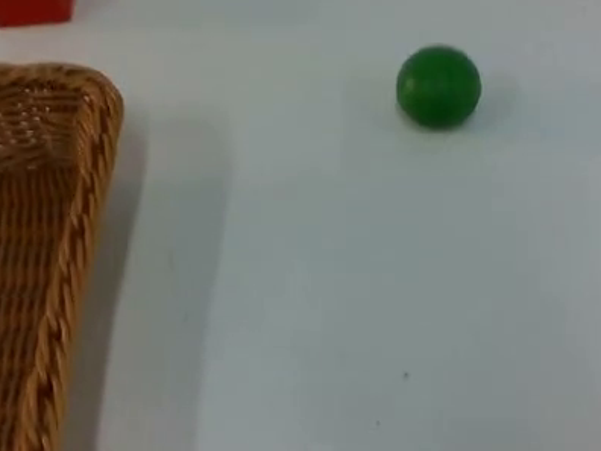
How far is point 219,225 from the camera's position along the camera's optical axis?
48.6 cm

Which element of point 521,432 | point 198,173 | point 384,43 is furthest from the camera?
point 384,43

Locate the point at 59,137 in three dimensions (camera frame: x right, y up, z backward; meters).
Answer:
(-0.126, 0.046, -0.488)

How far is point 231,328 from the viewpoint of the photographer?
449mm

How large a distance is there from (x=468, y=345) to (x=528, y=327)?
0.03 meters

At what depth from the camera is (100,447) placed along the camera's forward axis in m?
0.42

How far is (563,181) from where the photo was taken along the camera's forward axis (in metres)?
0.48

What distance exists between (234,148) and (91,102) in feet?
0.29

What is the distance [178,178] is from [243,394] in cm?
13.7

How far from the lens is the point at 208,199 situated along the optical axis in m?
0.50

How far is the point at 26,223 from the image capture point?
48.4cm

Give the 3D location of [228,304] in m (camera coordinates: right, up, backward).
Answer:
(-0.036, -0.039, -0.457)

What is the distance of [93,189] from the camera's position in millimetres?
431

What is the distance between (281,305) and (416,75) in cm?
13.9

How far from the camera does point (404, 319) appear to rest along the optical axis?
0.44 meters

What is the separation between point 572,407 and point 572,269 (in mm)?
72

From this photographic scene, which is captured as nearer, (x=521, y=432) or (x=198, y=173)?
(x=521, y=432)

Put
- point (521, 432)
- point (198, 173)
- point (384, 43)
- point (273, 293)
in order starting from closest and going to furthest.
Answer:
point (521, 432) < point (273, 293) < point (198, 173) < point (384, 43)

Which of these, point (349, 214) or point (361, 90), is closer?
point (349, 214)

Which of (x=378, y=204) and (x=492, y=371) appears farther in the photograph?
(x=378, y=204)

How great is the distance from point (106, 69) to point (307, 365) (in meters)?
0.24

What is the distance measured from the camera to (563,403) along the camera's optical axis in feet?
1.34

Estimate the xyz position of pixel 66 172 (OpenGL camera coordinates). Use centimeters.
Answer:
(-12.6, 2.8, -49.9)
